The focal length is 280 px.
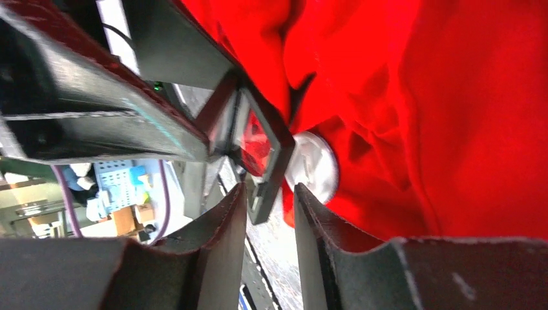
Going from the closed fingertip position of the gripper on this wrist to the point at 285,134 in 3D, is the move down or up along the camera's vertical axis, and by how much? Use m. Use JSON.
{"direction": "up", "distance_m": 0.028}

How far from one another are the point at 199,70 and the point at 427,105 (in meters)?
0.143

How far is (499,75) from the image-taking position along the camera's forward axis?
0.070 metres

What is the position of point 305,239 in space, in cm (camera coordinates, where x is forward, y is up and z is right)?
(9.3, -2.8, 1.1)

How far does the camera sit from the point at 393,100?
0.088 m

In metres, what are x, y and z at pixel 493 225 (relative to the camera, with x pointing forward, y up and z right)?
(0.084, -0.021, 0.067)

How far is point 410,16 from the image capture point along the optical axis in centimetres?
7.2

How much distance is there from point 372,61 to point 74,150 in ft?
0.438

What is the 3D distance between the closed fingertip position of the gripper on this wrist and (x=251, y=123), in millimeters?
47

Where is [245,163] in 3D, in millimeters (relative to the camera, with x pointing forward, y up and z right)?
(183, -5, -17)

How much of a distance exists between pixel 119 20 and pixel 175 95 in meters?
0.185

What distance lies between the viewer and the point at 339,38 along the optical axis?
0.346ft

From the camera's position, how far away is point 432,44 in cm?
7.3

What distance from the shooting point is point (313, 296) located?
0.077 meters

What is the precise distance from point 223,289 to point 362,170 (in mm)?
78

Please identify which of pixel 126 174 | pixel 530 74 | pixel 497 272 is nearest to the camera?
pixel 497 272

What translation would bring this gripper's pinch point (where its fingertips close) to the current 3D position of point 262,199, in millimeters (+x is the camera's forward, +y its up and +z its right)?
(8, -8, -4)

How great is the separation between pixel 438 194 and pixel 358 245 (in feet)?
0.136

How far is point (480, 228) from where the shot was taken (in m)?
0.087

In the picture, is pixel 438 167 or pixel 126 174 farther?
pixel 126 174

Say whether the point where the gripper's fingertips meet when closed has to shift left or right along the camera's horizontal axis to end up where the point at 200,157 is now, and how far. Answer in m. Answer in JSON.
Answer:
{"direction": "left", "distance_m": 0.032}

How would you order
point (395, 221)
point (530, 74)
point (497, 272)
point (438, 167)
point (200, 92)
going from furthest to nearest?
point (200, 92) → point (395, 221) → point (438, 167) → point (530, 74) → point (497, 272)

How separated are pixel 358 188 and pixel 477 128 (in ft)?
0.198

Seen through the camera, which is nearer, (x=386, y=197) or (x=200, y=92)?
(x=386, y=197)

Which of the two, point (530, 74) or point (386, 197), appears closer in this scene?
point (530, 74)

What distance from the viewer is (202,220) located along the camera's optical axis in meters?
0.093

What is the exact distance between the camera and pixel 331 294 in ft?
0.194
